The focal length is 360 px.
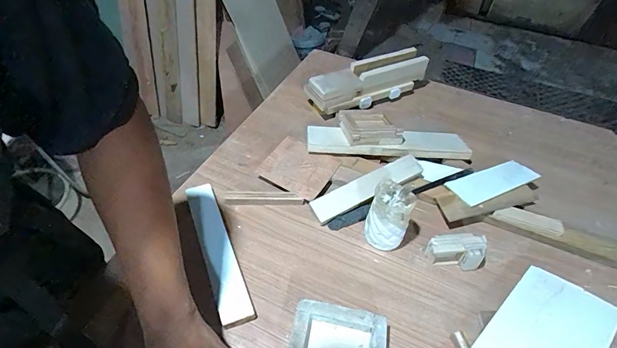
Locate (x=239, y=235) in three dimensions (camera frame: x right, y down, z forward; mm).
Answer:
(-116, 103, 598)

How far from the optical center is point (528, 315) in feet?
1.65

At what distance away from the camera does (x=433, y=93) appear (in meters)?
0.89

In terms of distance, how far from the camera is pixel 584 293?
508 millimetres

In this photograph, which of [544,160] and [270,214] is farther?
[544,160]

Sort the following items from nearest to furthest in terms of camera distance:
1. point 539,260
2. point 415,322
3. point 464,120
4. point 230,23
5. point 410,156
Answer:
point 415,322, point 539,260, point 410,156, point 464,120, point 230,23

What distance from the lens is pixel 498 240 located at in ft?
1.99

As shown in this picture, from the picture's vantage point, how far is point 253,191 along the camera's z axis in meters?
0.65

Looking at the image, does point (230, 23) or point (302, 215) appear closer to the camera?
point (302, 215)

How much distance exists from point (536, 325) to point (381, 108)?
21.09 inches

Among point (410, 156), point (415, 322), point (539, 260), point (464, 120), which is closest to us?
point (415, 322)

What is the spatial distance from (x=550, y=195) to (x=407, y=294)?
0.38 metres

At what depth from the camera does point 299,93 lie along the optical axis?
884 millimetres

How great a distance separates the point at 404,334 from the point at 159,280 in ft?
1.10

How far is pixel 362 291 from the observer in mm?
538

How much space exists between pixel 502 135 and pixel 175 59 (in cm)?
155.2

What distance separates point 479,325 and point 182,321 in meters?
0.40

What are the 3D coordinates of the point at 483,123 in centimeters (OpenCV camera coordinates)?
(40.0, -11.5, 81.4)

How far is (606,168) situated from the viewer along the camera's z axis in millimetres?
753

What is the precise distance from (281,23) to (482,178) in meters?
1.82

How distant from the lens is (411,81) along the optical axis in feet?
2.89

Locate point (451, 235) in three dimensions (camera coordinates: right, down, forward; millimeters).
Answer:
(232, 100, 578)

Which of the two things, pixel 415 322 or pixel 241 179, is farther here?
pixel 241 179
